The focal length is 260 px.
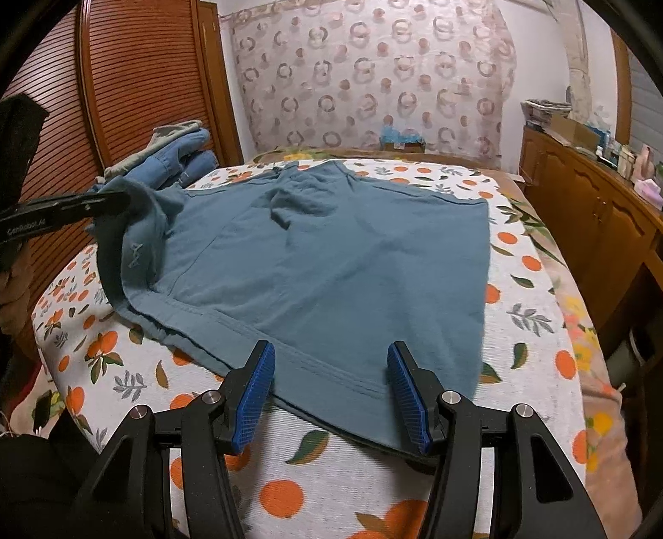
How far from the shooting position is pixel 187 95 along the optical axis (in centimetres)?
99.4

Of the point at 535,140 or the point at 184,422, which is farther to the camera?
the point at 535,140

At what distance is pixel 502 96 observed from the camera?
136.2 cm

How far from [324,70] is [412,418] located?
2129 millimetres

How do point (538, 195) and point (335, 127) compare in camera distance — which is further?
point (335, 127)

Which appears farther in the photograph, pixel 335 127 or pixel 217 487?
pixel 335 127

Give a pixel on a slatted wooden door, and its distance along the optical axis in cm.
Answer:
(134, 89), 69.1 cm

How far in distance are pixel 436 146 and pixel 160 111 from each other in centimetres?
179.3

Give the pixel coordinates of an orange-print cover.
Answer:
[291,492]

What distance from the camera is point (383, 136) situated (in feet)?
5.535

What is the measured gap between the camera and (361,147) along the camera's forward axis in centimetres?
191.2

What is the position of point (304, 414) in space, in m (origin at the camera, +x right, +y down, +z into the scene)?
(-0.014, 0.073, 0.122)

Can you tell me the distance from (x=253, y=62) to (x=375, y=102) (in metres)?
1.023

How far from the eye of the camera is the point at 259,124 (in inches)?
76.24

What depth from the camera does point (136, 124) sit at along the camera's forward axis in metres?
0.757

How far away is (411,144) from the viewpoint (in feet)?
5.258

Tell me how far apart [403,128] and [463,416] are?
2.058 meters

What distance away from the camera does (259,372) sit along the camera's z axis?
0.097m

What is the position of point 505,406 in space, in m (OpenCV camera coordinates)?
(0.097, 0.074, 0.112)
